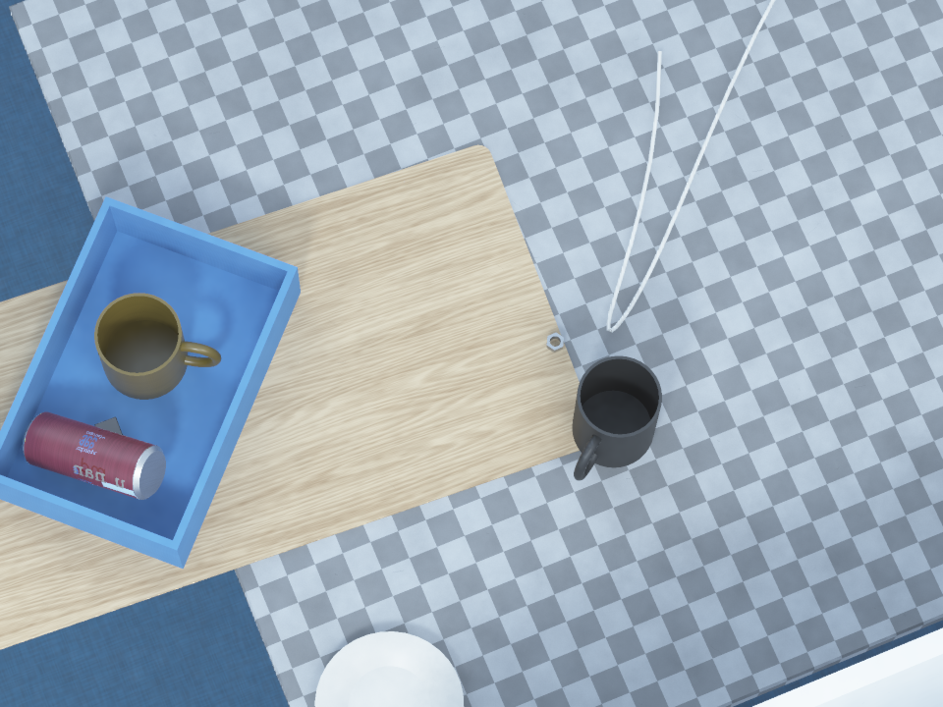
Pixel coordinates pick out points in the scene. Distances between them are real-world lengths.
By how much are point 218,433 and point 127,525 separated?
4.83 inches

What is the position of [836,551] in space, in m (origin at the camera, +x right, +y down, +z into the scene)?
(0.351, 0.190, 2.929)

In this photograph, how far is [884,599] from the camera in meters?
2.92

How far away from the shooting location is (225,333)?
298.3cm

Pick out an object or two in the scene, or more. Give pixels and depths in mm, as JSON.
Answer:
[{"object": "mug", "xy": [145, 347], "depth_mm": 2973}]

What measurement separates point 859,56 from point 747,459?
0.44 meters

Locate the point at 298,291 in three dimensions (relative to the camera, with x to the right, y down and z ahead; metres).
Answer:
(-0.170, -0.061, 2.982)

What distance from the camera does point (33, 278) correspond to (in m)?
3.75

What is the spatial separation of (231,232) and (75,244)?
79.3 centimetres

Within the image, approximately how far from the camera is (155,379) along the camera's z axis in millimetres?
2909

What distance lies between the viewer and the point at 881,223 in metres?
3.03

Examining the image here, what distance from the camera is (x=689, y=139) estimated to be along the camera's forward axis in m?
3.06

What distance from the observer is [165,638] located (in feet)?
11.88

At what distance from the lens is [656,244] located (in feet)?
9.91

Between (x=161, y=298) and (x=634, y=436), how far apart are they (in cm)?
49.6
